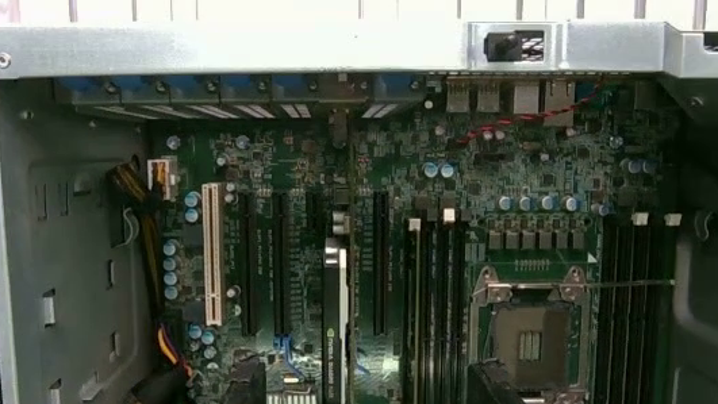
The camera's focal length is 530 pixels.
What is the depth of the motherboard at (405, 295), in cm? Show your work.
Physical size: about 31.4 cm
Edges: (165, 300), (663, 291)
Apparent size = sqrt((663 - 165)^2 + (300 - 291)^2) = 498 px
Depth = focal length * physical size / apparent size = 530 * 31.4 / 498 = 33.4 cm
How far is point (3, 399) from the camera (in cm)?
18.9
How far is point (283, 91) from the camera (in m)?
0.213
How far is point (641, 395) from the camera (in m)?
0.340
